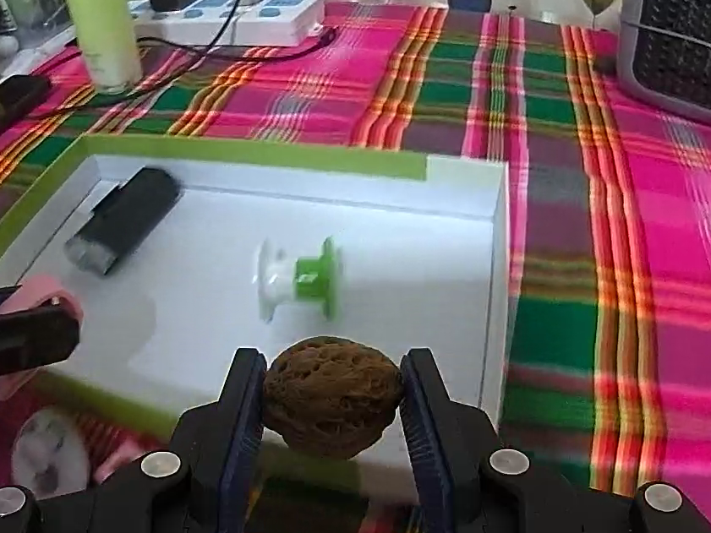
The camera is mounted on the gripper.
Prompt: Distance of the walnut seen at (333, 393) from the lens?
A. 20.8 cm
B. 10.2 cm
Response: B. 10.2 cm

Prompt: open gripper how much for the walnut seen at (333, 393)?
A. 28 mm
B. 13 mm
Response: A. 28 mm

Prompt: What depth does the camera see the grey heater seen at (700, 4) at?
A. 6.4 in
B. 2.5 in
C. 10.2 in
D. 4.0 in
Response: C. 10.2 in

